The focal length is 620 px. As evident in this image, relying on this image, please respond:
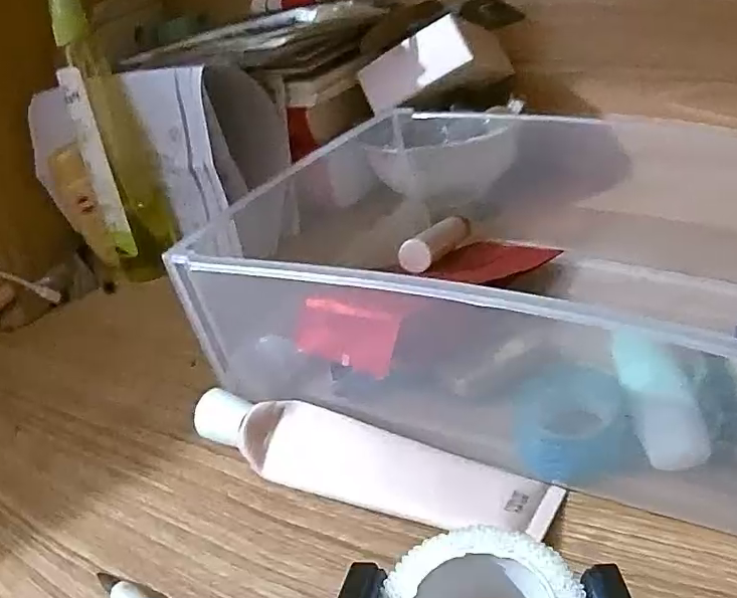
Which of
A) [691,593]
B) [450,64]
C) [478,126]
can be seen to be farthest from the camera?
[450,64]

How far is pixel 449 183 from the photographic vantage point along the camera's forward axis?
1.111 feet

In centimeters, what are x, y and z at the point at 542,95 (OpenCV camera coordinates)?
(11.1, -14.2, 39.8)

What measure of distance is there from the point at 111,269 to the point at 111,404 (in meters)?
0.170

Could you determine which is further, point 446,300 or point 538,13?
point 538,13

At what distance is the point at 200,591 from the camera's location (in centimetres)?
19.0

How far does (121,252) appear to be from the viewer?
42.1 cm

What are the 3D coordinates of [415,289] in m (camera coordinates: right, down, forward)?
(0.013, -0.003, 0.173)

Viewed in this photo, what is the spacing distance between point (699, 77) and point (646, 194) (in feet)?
0.426

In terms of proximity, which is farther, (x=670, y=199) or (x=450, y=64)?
(x=450, y=64)

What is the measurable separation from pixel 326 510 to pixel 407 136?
8.24 inches

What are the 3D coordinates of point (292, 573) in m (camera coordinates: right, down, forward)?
(-0.027, 0.088, 0.189)

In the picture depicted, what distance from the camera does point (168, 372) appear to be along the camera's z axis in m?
0.313

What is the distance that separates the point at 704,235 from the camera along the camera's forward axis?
26.5cm

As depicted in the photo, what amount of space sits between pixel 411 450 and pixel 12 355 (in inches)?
12.93

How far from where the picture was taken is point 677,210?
26.8 centimetres

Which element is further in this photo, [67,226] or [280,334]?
[67,226]

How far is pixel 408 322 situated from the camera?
0.182 m

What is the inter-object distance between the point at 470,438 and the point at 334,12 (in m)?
0.265

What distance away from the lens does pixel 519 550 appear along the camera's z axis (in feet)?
0.350

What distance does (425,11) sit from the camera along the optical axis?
0.357 m

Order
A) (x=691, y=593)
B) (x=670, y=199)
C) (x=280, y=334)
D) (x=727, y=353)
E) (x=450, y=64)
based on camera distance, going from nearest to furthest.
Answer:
(x=727, y=353)
(x=691, y=593)
(x=280, y=334)
(x=670, y=199)
(x=450, y=64)

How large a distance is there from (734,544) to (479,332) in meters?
0.103
